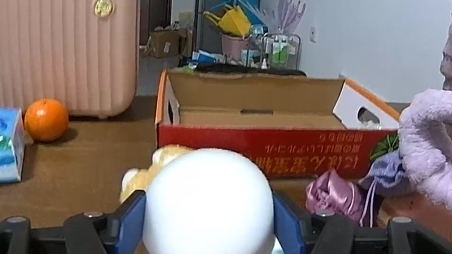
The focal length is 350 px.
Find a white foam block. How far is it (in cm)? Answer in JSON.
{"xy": [207, 216], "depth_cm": 12.2}
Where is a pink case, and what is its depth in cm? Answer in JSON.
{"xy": [47, 36], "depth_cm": 46.9}
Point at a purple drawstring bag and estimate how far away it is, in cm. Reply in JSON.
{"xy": [387, 168], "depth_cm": 29.2}
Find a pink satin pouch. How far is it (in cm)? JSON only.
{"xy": [336, 195], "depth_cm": 29.0}
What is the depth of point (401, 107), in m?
0.712
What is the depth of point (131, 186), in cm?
29.3
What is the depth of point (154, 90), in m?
3.165
